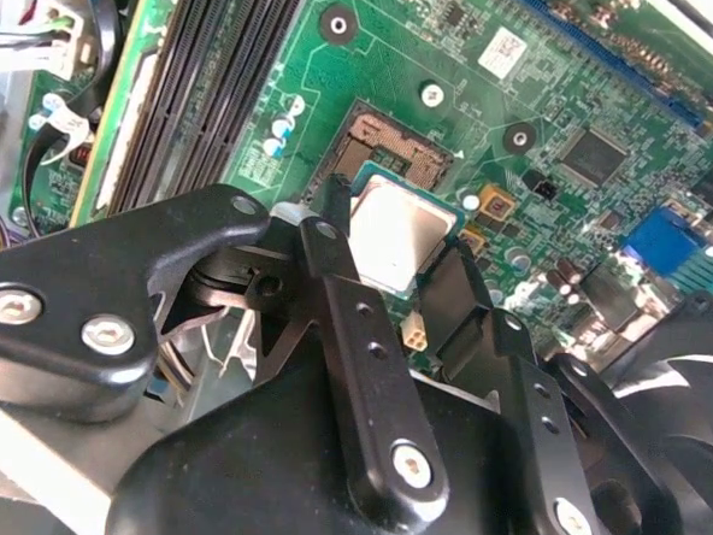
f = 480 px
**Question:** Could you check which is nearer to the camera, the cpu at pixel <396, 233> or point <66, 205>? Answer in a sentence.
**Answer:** For the cpu at pixel <396, 233> versus point <66, 205>, closer to the camera is the cpu at pixel <396, 233>.

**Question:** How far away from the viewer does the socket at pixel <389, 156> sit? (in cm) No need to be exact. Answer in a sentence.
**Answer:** The socket at pixel <389, 156> lies at roughly 17 centimeters from the camera.

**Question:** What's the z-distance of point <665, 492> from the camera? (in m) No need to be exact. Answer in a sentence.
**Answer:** Point <665, 492> sits 0.09 meters from the camera.

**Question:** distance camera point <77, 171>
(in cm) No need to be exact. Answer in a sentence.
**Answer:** The camera is separated from point <77, 171> by 18 centimeters.

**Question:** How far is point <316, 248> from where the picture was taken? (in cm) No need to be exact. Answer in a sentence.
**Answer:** The camera is separated from point <316, 248> by 10 centimeters.

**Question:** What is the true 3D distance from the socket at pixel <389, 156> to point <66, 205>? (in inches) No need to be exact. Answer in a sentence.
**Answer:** As the crow flies, the socket at pixel <389, 156> to point <66, 205> is 5 inches.

